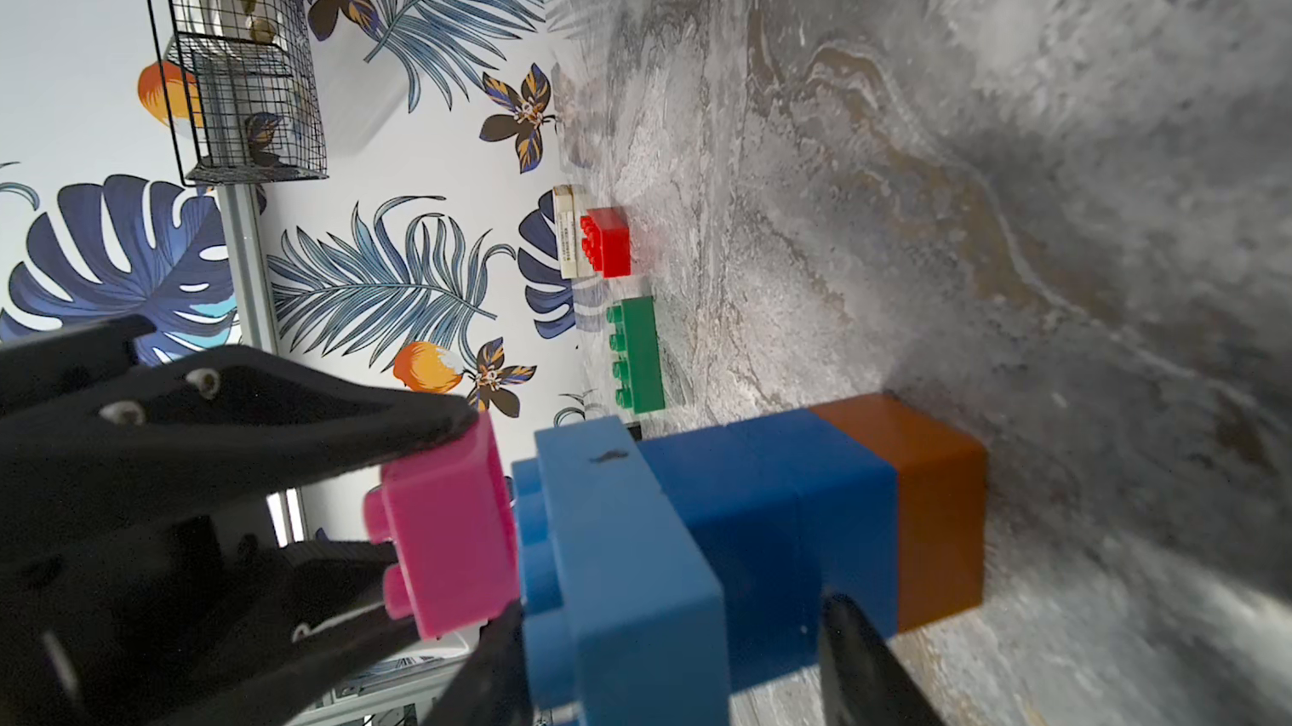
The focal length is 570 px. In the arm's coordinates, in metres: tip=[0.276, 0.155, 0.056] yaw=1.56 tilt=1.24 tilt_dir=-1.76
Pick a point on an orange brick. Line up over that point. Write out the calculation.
Orange brick: at (940, 514)
Where the gripper would land: (962, 554)
Error right in the image ≈ 0.006 m (measured parallel to the ground, though from here the point appears left of the landing spot)
Error up in the image ≈ 0.016 m
Image right, in the arm's axes = (cos(yaw), sin(yaw)) = (cos(1.56), sin(1.56)) = (0.011, 1.000)
Image up, in the arm's axes = (-sin(yaw), cos(yaw)) = (-1.000, 0.011)
Move = error right × image right + error up × image up = 0.006 × (0.011, 1.000) + 0.016 × (-1.000, 0.011) = (-0.016, 0.006) m
New position = tip + move = (0.276, 0.155) + (-0.016, 0.006) = (0.260, 0.161) m
Distance to move = √((-0.016)² + 0.006²) = 0.017 m
Lined up before moving (within 0.02 m)? 0.017 < 0.02, so yes
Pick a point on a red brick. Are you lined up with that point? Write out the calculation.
Red brick: at (608, 242)
Where the gripper would land: (962, 554)
Error right in the image ≈ -0.291 m
Error up in the image ≈ 0.006 m
Image right, in the arm's axes = (cos(yaw), sin(yaw)) = (cos(1.56), sin(1.56)) = (0.011, 1.000)
Image up, in the arm's axes = (-sin(yaw), cos(yaw)) = (-1.000, 0.011)
Move = error right × image right + error up × image up = -0.291 × (0.011, 1.000) + 0.006 × (-1.000, 0.011) = (-0.009, -0.291) m
New position = tip + move = (0.276, 0.155) + (-0.009, -0.291) = (0.267, -0.136) m
Distance to move = √((-0.009)² + (-0.291)²) = 0.291 m
Lined up (within 0.02 m)? 0.291 ≥ 0.02, so no
